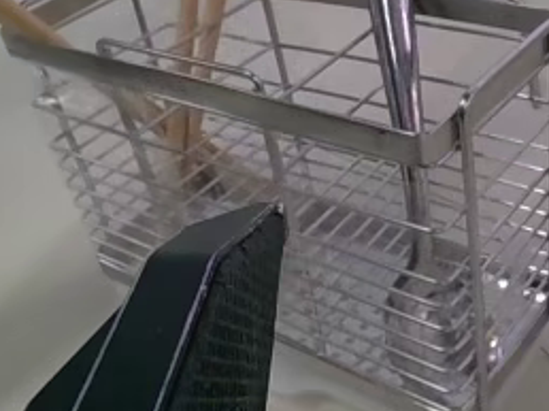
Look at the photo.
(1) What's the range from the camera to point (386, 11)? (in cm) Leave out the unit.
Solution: 27.6
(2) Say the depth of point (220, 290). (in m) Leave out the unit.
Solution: 0.077
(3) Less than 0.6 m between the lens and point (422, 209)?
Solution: yep
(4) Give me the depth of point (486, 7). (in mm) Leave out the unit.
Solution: 266
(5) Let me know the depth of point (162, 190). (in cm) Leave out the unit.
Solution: 33.2
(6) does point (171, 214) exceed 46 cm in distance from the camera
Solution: nope
